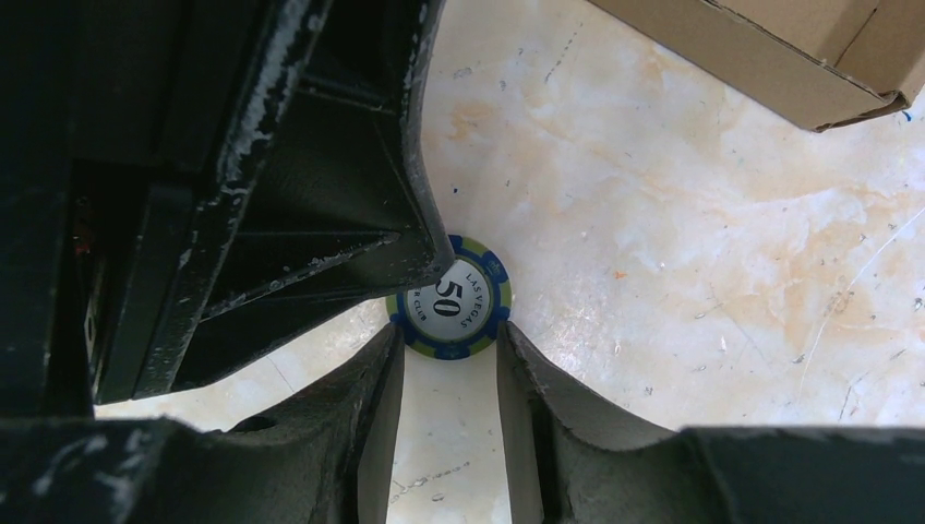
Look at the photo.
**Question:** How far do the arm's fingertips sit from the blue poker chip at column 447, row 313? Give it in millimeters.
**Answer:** I estimate 5 millimeters.

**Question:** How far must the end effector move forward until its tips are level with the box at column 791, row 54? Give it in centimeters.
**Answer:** Approx. 3.6 centimeters.

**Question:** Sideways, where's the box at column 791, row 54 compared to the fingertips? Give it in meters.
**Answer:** My estimate is 0.087 meters right.

